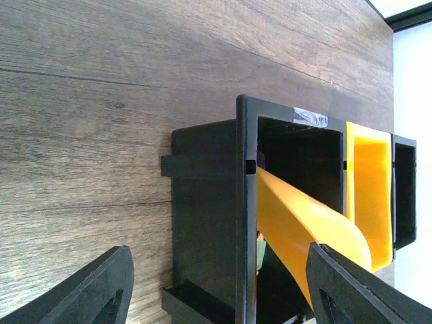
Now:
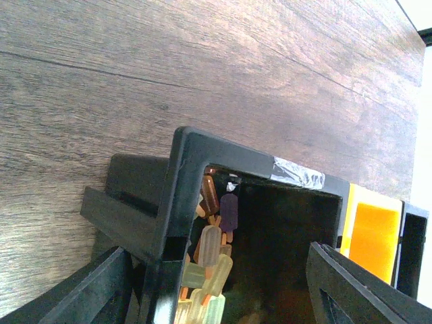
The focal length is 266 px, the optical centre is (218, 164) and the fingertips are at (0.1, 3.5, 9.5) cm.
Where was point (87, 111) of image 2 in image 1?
[39, 113]
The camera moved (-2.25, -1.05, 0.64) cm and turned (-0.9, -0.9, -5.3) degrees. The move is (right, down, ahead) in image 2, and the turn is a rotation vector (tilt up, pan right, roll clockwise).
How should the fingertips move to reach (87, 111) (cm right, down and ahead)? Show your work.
In image 1: (39, 113)
Lens distortion: small
With the camera's turn undone = (39, 113) rotated by (0.9, 0.9, 5.3) degrees = (50, 93)
Parallax in x = 50 - 87 = -37 px
Pixels from centre = 50 - 218 = -168 px
Depth = (focal length * move right - pixels from centre * move ahead) / parallax = (266 * (-2.25) - (-168) * 0.64) / (-37) = (-598.5 - (-107.52)) / (-37) = -490.98 / (-37) = 13.3 cm
Right of the camera = (x - centre x) * depth / focal length = (87 - 218) * 13.3 / 266 = -6.6 cm
Down from the camera = (y - centre y) * depth / focal length = (111 - 164) * 13.3 / 266 = -2.7 cm
From the fingertips = (right, down, depth) - fingertips = (-6.6, -2.7, 13.3) - (0.1, 3.5, 9.5) = (-6.7, -6.2, 3.8) cm
If I closed now, would that point be between the fingertips? no
